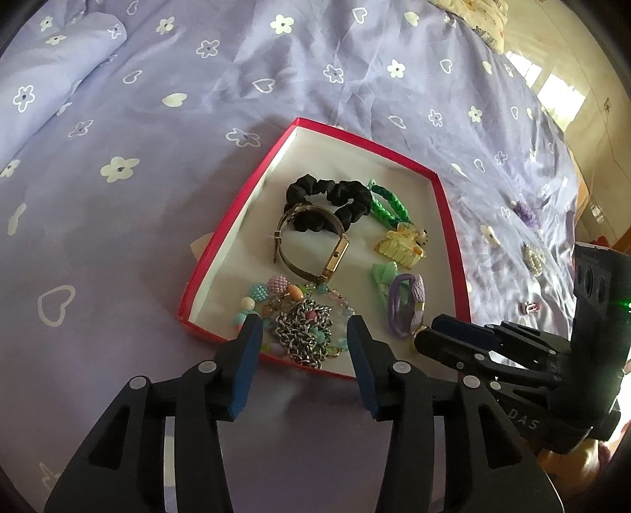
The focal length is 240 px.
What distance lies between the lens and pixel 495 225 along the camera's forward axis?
31.7 centimetres

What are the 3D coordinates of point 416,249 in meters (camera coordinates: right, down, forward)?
(0.100, -0.010, 0.202)

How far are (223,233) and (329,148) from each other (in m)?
0.206

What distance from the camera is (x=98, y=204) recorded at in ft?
0.513

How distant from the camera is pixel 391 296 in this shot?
6.89 inches

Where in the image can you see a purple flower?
(527, 213)

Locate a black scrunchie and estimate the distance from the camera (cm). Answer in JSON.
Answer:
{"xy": [331, 197], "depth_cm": 22.5}

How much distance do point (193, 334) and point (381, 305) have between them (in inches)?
5.55

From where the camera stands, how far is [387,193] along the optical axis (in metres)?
0.251

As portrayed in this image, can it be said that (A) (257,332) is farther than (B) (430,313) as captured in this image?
No

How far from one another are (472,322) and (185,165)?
1.065 ft

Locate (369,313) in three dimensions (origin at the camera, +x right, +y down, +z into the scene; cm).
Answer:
(5.0, 4.1, 18.1)

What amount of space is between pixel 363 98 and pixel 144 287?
447mm

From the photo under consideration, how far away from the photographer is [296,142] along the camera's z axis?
0.950 feet

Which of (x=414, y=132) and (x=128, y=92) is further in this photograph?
(x=414, y=132)

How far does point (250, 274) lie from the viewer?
0.174 metres

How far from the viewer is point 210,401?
2.51 inches

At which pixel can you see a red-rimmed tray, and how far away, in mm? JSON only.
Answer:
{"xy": [236, 201], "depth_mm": 176}

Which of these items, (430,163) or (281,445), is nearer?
(281,445)

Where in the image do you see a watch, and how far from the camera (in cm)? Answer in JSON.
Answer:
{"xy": [315, 245], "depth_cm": 20.5}

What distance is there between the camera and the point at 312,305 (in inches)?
6.43
